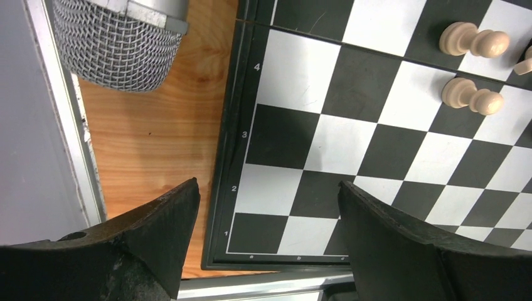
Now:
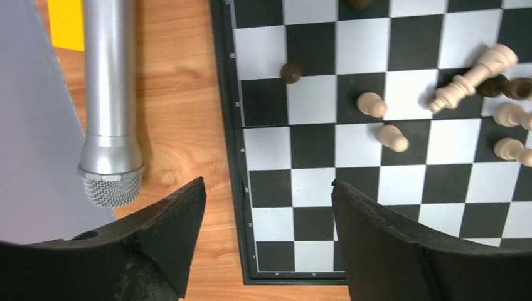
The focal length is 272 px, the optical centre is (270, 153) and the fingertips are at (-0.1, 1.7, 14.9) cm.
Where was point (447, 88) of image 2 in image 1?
out of view
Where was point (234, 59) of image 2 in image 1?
out of view
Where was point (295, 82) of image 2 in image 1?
out of view
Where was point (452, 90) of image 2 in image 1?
out of view
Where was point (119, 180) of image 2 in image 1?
[160, 27]
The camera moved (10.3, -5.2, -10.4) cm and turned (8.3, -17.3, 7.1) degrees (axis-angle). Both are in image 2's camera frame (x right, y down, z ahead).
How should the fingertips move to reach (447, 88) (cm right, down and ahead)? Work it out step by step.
Same point in image 1: out of view, so can't triangulate
Depth ≈ 18.6 cm
Right of the camera = (x - centre x) × depth / focal length = (447 - 270) × 18.6 / 272 = 12.1 cm
Down from the camera = (y - centre y) × depth / focal length = (88 - 153) × 18.6 / 272 = -4.4 cm
From the fingertips = (right, down, depth) - fingertips = (12.1, -4.4, 18.6) - (-0.1, 1.7, 14.9) = (12.2, -6.1, 3.7) cm
Between the fingers? no
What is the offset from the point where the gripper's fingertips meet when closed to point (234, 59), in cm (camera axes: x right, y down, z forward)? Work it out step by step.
Same point in image 1: out of view, so can't triangulate
Depth ≈ 19.9 cm
Right of the camera = (x - centre x) × depth / focal length = (234 - 270) × 19.9 / 272 = -2.6 cm
Down from the camera = (y - centre y) × depth / focal length = (59 - 153) × 19.9 / 272 = -6.9 cm
From the fingertips = (right, down, depth) - fingertips = (-2.6, -6.9, 19.9) - (-0.1, 1.7, 14.9) = (-2.5, -8.6, 5.0) cm
Between the fingers? no
